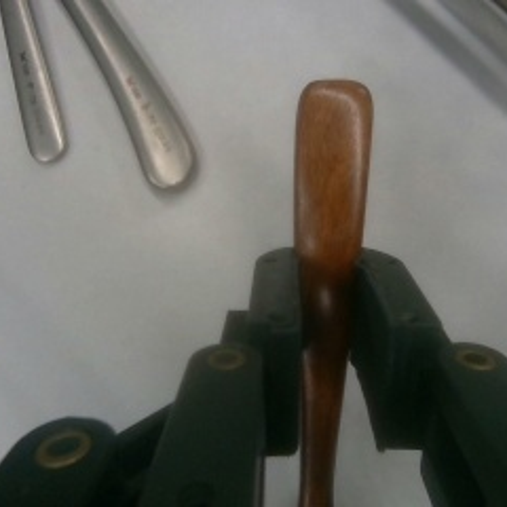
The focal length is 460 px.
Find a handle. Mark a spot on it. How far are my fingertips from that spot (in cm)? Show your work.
Where the fingertips would meet: at (320, 280), depth ≈ 11.2 cm
Handle: at (165, 153), depth ≈ 15.4 cm
Ahead = object depth - fingertip depth = 15.4 - 11.2 = 4.2 cm
Right of the fingertips ≈ -4.8 cm
Down from the fingertips ≈ -4.0 cm
Distance = √(ahead² + right² + down²) = √(4.2² + (-4.8)² + (-4.0)²) = 7.5 cm
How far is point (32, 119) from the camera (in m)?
0.156
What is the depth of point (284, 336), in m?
0.069
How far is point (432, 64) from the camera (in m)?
0.151
